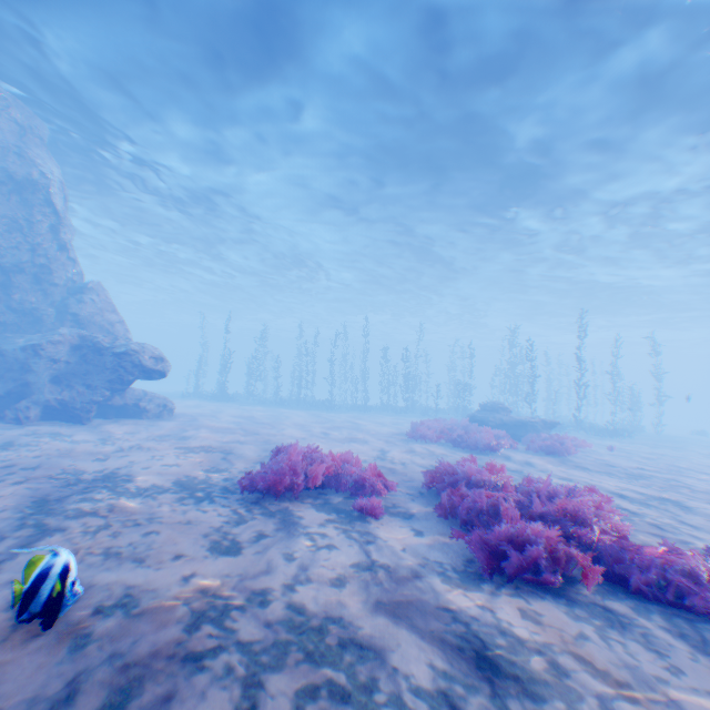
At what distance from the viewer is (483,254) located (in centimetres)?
2720

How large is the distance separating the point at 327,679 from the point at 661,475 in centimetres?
1218

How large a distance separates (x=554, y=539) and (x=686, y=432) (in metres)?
42.5

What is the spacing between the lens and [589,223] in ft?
70.0

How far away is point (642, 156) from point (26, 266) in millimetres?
25902

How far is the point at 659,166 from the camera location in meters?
15.9

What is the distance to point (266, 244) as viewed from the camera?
93.4 ft

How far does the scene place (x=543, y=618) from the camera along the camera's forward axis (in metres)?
3.07

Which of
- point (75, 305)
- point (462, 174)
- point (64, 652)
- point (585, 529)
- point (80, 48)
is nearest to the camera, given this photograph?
point (64, 652)

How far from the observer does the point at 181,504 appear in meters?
5.16

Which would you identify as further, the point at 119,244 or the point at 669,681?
the point at 119,244

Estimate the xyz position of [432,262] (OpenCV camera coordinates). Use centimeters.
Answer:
(643, -773, 2961)

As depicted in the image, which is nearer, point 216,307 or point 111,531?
point 111,531

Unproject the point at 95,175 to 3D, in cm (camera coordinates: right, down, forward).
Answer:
(-1472, -1018, 2017)

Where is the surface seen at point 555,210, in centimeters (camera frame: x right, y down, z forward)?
(1137, -822, 2016)

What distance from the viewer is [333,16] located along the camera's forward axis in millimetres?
10492

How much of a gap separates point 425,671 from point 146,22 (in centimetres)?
1679

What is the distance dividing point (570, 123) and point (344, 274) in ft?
74.8

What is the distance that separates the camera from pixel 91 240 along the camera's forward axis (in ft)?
99.8

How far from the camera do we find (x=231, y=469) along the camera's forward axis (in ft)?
23.8

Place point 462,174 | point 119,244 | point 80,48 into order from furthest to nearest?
point 119,244 > point 462,174 > point 80,48

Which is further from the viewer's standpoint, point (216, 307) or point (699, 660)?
point (216, 307)

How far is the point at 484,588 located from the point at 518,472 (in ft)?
21.4
